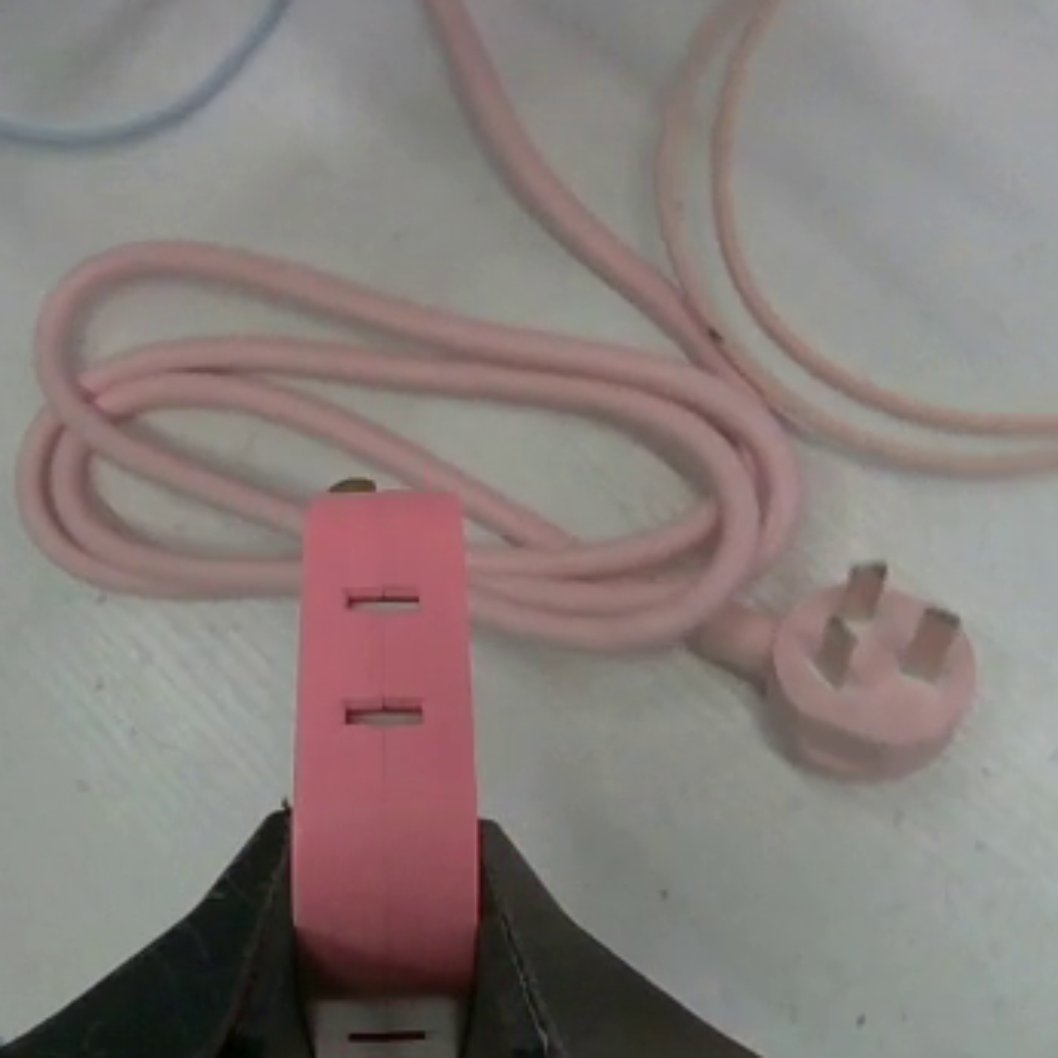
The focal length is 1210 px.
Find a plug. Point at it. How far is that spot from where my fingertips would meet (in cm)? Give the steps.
Where the fingertips would meet: at (389, 846), depth: about 14.9 cm
Plug: at (869, 665), depth: about 22.2 cm
Forward = object depth - fingertip depth = 22.2 - 14.9 = 7.3 cm
Right of the fingertips: about 8.8 cm
Down from the fingertips: about -2.5 cm
Total distance = sqrt(forward^2 + right^2 + down^2) = sqrt(7.3^2 + 8.8^2 + (-2.5)^2) = 11.7 cm
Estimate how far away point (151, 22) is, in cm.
28.2
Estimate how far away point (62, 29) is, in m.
0.288
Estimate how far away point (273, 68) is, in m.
0.275
